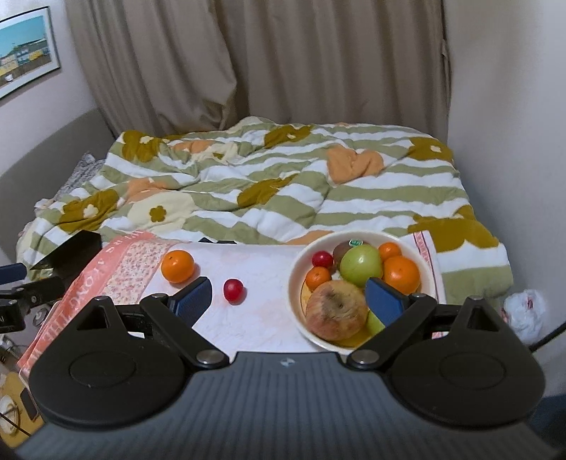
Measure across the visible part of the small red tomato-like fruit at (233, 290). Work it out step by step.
Actual size ≈ 3.3 cm
Opposite edges: (233, 279), (233, 302)
Apparent size = 302 - 279 = 23 px
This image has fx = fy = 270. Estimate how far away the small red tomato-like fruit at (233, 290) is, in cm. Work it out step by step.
Distance = focal length × actual size / apparent size = 270 × 3.3 / 23 = 38.7 cm
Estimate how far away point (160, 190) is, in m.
0.965
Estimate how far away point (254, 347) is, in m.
0.310
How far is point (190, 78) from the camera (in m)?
1.213
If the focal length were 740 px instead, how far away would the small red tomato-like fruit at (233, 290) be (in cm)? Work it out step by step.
Distance = focal length × actual size / apparent size = 740 × 3.3 / 23 = 106.2 cm
